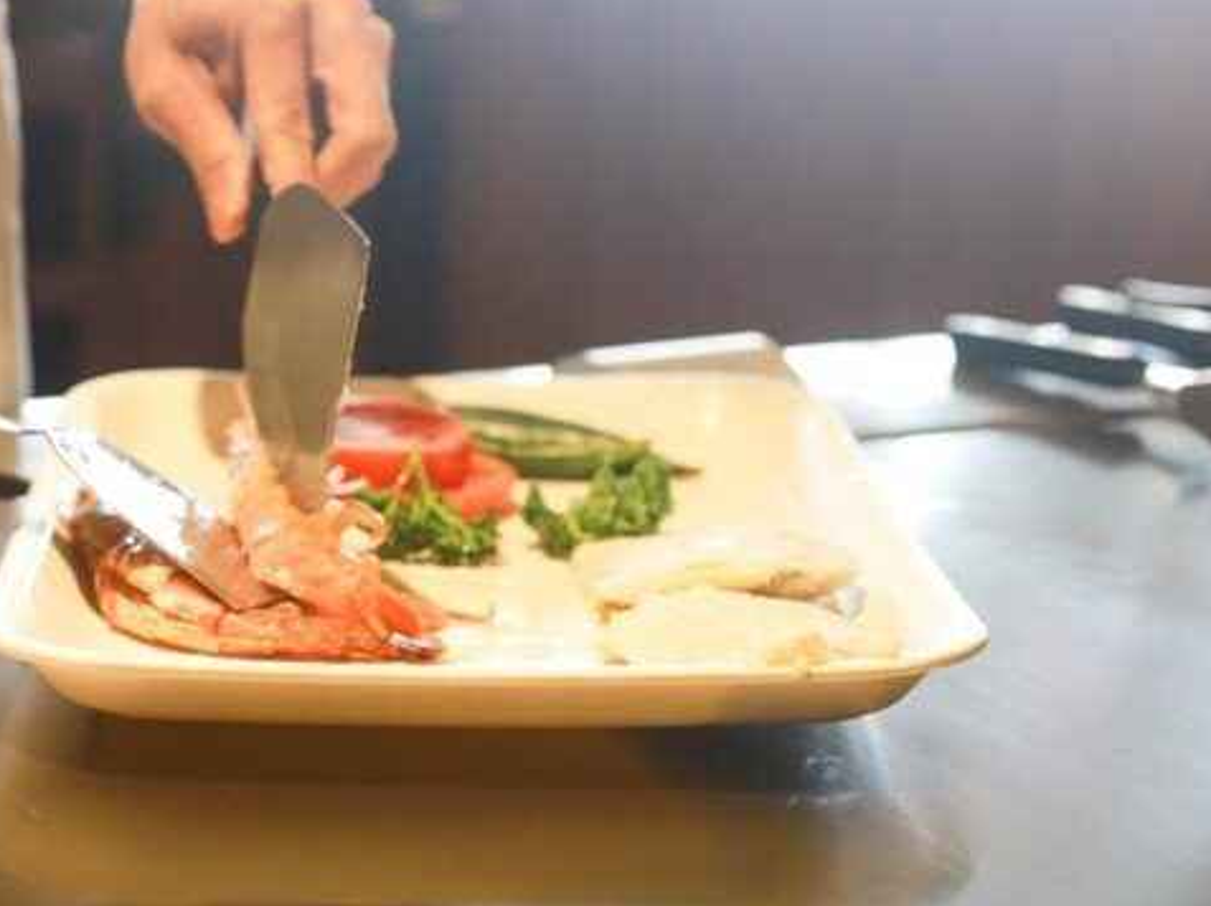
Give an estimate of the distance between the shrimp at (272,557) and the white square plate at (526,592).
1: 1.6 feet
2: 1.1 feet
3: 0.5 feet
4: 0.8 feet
3: 0.5 feet
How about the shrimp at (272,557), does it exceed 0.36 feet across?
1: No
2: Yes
1: No
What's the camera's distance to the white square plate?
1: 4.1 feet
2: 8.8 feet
1: 4.1 feet
